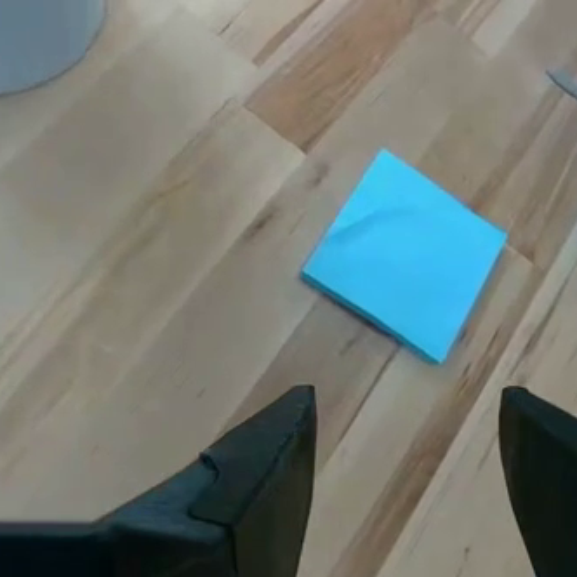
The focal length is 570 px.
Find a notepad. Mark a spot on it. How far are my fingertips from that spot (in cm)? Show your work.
Where the fingertips would meet: pixel (419, 417), depth ≈ 11.0 cm
Notepad: pixel (405, 252), depth ≈ 26.6 cm
Ahead = object depth - fingertip depth = 26.6 - 11.0 = 15.6 cm
Right of the fingertips ≈ 0.8 cm
Down from the fingertips ≈ -5.0 cm
Distance = √(ahead² + right² + down²) = √(15.6² + 0.8² + (-5.0)²) = 16.4 cm
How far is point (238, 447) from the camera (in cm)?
7.7
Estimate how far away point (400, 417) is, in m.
0.26
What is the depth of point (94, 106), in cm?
24.6
